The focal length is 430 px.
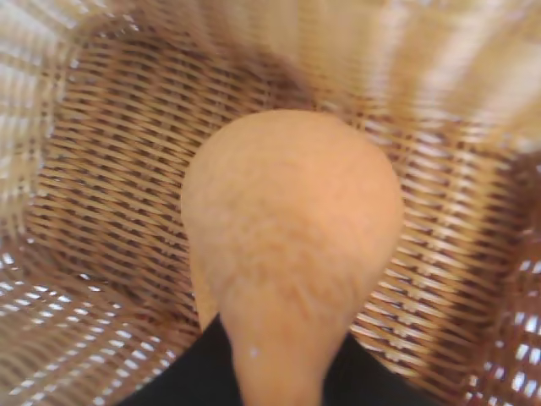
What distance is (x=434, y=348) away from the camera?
17.0 centimetres

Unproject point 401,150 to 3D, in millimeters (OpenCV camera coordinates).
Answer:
(52, -17, 174)

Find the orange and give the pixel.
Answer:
(292,244)

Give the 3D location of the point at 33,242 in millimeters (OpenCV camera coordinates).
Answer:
(-108, 22, 197)

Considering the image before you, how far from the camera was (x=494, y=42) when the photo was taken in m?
0.122

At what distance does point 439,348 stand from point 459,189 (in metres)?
0.062

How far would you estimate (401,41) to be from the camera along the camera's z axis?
134mm

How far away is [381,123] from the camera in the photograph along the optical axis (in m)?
0.176

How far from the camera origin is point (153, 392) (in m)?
0.070

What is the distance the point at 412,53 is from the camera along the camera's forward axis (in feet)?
0.453

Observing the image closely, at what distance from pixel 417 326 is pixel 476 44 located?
10.5cm

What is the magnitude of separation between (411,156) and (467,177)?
23 mm

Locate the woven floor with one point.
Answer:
[109,170]

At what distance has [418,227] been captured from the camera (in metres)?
0.173

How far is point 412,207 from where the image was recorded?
0.173 m
